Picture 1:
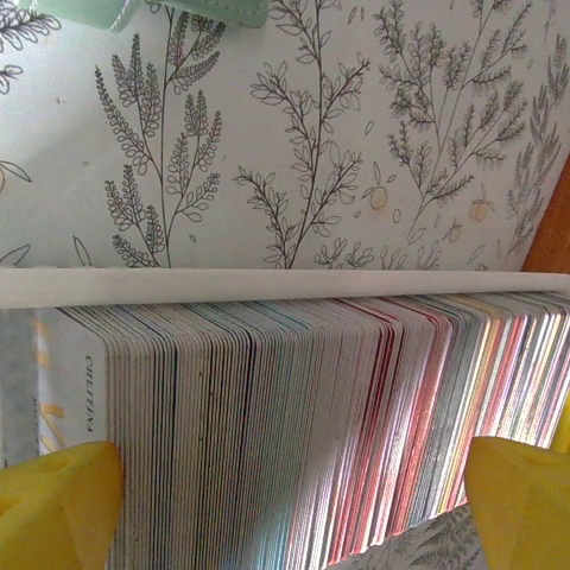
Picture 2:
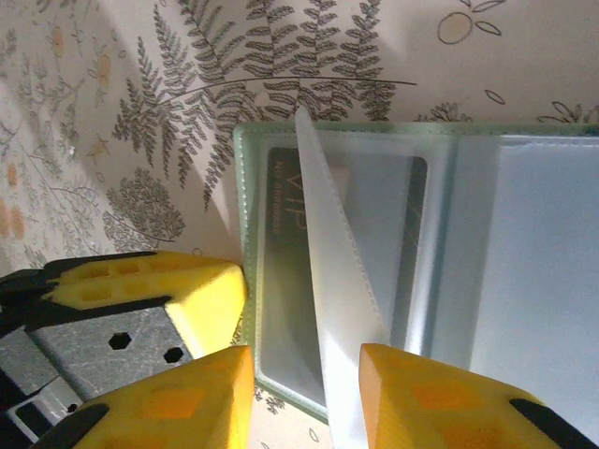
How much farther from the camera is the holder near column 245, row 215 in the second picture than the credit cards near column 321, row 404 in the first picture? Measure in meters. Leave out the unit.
0.023

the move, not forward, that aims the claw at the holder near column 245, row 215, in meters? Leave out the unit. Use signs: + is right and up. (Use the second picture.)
-0.023, +0.014

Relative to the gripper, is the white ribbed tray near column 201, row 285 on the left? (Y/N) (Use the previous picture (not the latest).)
Y.

